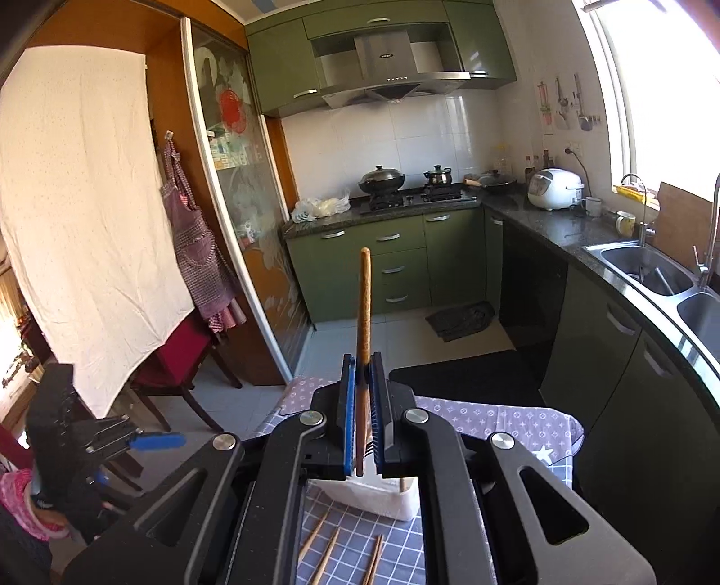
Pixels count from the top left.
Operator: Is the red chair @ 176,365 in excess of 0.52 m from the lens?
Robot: Yes.
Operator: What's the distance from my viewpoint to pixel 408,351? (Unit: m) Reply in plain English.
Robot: The camera sees pixel 408,351 at a depth of 1.687 m.
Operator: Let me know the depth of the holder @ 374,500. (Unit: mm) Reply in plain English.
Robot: The distance from the camera to the holder @ 374,500 is 264 mm.
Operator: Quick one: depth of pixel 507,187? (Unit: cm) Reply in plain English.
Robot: Relative to the camera, pixel 507,187 sits at a depth of 155.3 cm.
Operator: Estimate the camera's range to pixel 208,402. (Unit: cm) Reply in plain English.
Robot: Looking through the camera, pixel 208,402 is about 156.1 cm away.
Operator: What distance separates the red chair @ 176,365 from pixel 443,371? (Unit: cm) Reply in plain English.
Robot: A straight line from the red chair @ 176,365 to pixel 443,371 would be 141.8 cm long.
